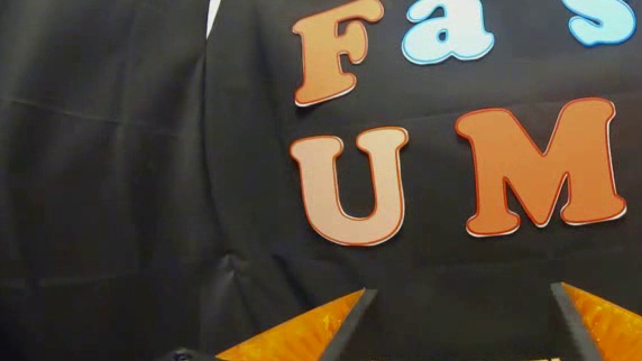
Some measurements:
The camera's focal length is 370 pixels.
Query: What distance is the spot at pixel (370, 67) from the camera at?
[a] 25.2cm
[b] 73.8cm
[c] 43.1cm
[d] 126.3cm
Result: [b] 73.8cm
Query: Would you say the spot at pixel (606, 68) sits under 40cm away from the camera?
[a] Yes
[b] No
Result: [b] No
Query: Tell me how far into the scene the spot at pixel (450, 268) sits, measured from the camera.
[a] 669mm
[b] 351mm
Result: [a] 669mm
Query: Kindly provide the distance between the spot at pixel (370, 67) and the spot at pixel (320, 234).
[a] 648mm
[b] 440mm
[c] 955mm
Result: [b] 440mm
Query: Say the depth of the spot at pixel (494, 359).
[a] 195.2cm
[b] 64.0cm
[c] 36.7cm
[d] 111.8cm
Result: [b] 64.0cm
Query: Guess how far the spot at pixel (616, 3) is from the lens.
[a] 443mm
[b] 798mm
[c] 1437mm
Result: [a] 443mm
